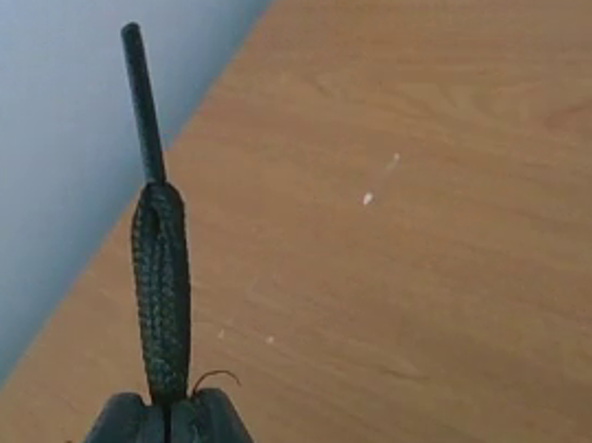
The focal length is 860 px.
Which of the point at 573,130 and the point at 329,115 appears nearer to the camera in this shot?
the point at 573,130

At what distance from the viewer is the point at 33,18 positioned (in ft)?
2.176

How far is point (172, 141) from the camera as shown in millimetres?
772

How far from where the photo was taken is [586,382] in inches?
16.58

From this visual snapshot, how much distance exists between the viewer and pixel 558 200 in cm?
48.2

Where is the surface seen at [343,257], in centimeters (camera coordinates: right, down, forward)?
(2.7, 2.1, 54.1)

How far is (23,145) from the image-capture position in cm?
68.1

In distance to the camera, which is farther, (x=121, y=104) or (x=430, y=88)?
(x=121, y=104)

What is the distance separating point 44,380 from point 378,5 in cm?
37.9

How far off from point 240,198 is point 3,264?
0.217 metres

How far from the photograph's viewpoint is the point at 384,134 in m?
0.581

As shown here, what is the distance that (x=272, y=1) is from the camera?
75.4 centimetres

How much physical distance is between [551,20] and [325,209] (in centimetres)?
18.3

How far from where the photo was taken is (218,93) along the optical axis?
721 millimetres

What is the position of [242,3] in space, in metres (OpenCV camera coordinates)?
(-0.050, -0.206, 0.801)

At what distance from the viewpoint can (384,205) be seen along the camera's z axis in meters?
0.547

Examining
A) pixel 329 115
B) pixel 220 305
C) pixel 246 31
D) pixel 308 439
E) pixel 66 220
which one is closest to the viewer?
pixel 308 439

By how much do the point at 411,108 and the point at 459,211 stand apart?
0.098 meters

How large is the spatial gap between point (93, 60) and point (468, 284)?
0.383 meters

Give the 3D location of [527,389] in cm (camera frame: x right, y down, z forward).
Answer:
(10.6, 7.7, 43.5)

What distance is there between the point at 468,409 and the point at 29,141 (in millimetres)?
413

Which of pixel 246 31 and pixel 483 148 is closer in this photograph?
pixel 483 148

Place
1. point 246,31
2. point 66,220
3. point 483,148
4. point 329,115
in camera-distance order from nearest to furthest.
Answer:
point 483,148 → point 329,115 → point 66,220 → point 246,31
